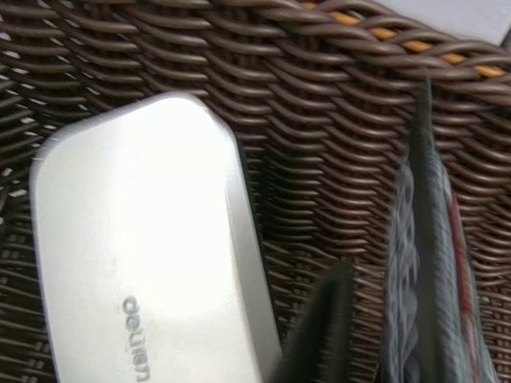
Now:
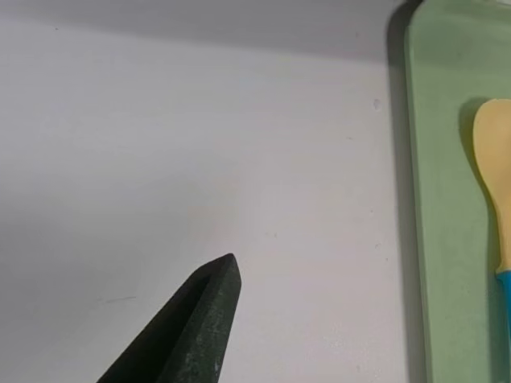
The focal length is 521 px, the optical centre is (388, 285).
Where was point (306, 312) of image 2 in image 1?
out of view
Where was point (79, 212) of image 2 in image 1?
out of view
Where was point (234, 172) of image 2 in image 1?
out of view
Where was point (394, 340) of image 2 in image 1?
out of view
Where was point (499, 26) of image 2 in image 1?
out of view
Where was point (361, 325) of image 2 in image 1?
out of view
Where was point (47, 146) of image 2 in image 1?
out of view
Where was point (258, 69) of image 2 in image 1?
out of view
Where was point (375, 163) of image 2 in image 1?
out of view
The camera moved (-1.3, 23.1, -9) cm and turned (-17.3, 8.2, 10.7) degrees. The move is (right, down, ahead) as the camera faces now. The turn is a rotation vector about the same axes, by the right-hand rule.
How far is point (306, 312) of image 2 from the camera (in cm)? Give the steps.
Same point in image 1: out of view, so can't triangulate
Estimated depth ≈ 27.0 cm
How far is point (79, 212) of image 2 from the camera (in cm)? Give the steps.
Same point in image 1: out of view, so can't triangulate
Estimated depth ≈ 23.7 cm
